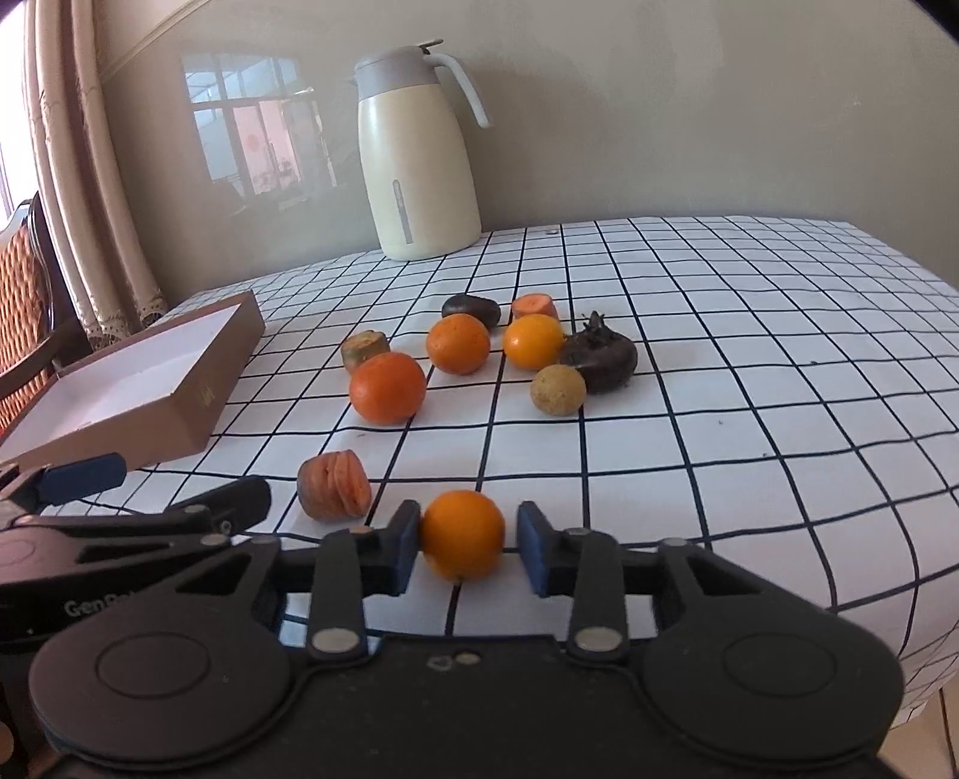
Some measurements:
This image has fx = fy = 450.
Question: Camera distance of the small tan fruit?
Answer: 213 mm

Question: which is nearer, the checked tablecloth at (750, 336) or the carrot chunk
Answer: The carrot chunk

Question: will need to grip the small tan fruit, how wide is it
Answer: 28 mm

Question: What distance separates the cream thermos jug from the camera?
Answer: 451 mm

